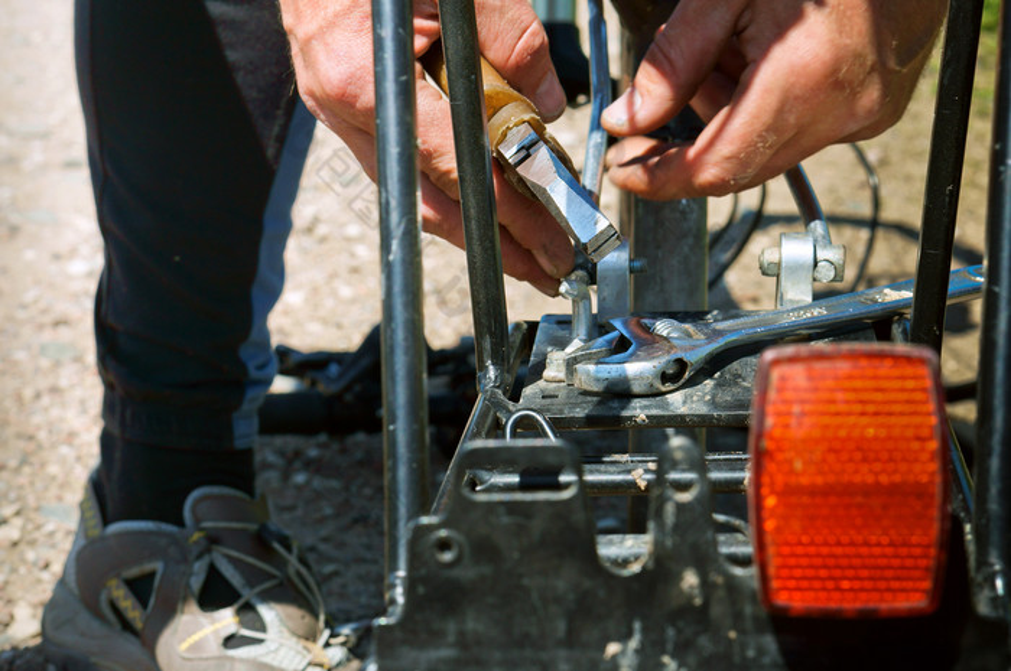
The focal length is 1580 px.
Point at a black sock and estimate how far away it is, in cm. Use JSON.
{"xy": [163, 478], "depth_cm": 88.9}
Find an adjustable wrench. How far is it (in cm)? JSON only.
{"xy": [704, 341], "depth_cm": 65.3}
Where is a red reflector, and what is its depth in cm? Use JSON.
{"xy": [848, 479], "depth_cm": 47.6}
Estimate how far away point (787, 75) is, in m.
0.674
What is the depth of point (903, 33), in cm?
68.4
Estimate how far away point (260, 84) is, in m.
0.865
